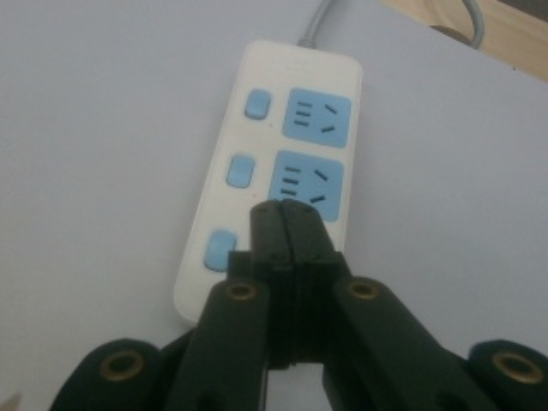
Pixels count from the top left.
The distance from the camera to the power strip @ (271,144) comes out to 195 mm.
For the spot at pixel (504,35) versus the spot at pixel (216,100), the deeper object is the spot at pixel (504,35).
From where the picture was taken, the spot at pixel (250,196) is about 181 mm away.
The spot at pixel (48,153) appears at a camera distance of 209 mm.
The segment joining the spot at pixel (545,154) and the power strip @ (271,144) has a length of 185 mm.
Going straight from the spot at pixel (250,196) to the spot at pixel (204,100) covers 91 mm.
